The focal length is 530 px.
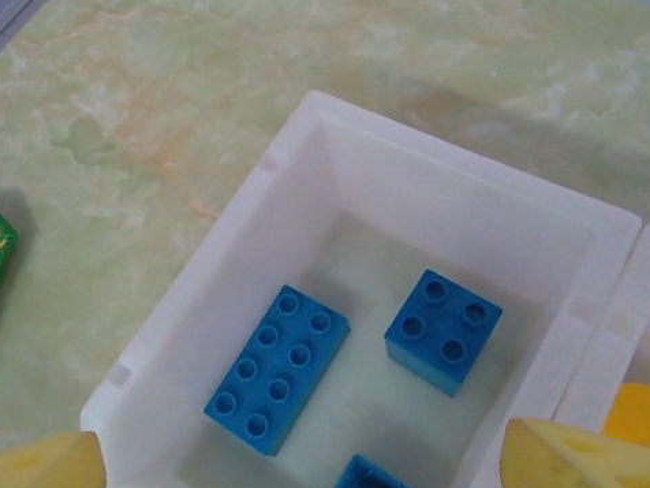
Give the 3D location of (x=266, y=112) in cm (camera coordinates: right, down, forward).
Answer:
(-3.3, -7.4, 30.0)

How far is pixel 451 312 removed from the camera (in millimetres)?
199

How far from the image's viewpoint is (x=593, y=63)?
0.921 ft

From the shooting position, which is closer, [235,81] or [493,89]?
[493,89]

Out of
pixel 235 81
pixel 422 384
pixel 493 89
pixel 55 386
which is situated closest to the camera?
pixel 422 384

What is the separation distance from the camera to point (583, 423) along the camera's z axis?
0.475ft

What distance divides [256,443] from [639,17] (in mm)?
287

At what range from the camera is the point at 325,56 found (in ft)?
1.016

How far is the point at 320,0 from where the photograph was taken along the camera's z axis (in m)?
0.328

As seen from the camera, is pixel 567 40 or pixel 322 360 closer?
pixel 322 360

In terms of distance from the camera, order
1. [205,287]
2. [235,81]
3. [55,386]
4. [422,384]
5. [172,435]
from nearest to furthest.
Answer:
[205,287], [172,435], [422,384], [55,386], [235,81]

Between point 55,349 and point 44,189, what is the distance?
0.100 meters

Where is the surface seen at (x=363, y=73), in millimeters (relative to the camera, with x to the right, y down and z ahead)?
(21, -96, 301)

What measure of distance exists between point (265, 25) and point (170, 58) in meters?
0.064

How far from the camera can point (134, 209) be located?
0.287 meters

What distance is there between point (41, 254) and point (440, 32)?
0.257m

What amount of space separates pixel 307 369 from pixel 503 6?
23.2cm

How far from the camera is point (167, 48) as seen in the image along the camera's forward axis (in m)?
0.332

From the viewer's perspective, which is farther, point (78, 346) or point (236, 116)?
point (236, 116)

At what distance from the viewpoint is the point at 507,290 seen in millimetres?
232

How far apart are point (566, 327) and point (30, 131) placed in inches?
12.56

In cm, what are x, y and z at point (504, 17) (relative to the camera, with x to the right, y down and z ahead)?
(10.0, -12.7, 30.2)

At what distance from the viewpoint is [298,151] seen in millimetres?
194
